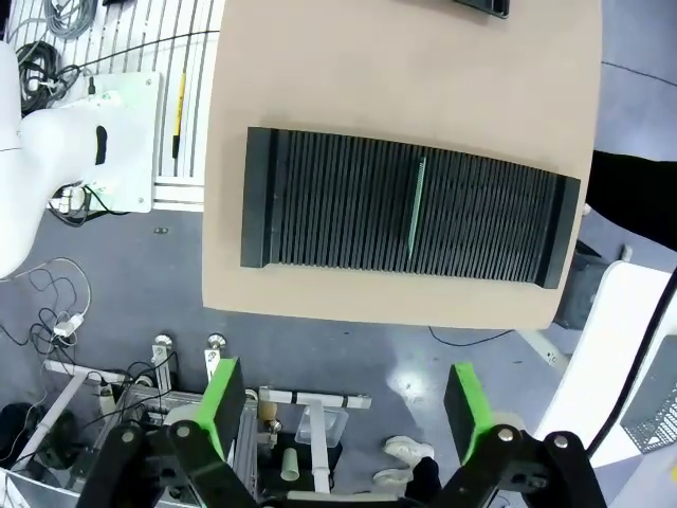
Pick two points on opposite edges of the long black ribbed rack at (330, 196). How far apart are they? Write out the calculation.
True size ≈ 17.6 cm
Edge pixels: (405, 272), (414, 145)
Apparent size = √((414 − 405)² + (272 − 145)²) = 127 px
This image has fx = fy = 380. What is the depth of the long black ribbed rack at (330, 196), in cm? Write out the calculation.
Depth = focal length × true size ÷ apparent size = 380 × 17.6 ÷ 127 = 52.7 cm
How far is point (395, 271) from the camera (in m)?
0.529
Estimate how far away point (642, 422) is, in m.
0.755
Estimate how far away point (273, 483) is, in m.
1.708
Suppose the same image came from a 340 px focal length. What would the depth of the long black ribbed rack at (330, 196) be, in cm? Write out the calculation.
Depth = focal length × true size ÷ apparent size = 340 × 17.6 ÷ 127 = 47.1 cm
